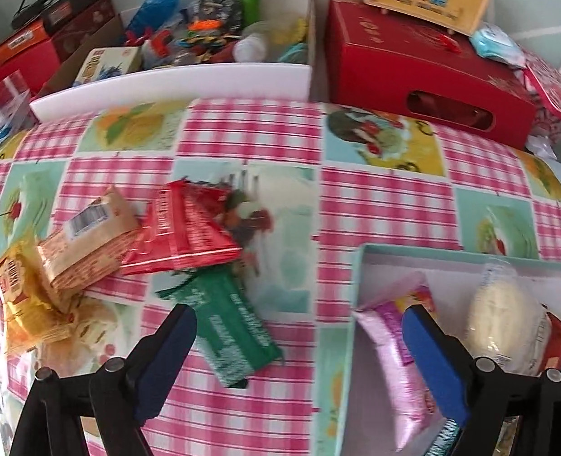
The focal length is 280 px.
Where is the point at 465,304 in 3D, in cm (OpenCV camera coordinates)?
(13.9, 5.8, 17.1)

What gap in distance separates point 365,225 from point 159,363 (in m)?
0.169

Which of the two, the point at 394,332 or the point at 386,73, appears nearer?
the point at 394,332

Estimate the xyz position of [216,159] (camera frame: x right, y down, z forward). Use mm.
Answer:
(-53, -56, 217)

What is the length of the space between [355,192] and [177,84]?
21.1 centimetres

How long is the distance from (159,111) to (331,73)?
22.8 cm

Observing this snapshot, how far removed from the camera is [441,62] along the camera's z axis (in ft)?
0.853

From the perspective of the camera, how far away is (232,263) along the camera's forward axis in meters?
0.192

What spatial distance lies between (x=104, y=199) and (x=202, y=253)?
96 millimetres

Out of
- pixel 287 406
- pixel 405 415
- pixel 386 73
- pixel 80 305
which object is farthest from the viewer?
pixel 386 73

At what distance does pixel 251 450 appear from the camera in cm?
13.6

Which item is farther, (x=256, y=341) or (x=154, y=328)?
(x=154, y=328)

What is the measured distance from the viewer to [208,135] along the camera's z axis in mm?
224

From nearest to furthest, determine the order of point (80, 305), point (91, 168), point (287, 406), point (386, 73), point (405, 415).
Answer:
point (405, 415) → point (287, 406) → point (80, 305) → point (91, 168) → point (386, 73)

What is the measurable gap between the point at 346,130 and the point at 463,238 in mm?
139

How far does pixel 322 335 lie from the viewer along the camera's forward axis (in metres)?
0.171

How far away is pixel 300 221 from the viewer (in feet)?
0.663

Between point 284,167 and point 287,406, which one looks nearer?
point 287,406

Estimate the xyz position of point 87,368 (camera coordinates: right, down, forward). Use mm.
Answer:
(-146, 103, 151)

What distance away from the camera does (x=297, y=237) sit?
19.8 centimetres

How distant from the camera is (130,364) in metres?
0.070

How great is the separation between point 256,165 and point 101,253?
0.135 m

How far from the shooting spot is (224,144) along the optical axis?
222mm
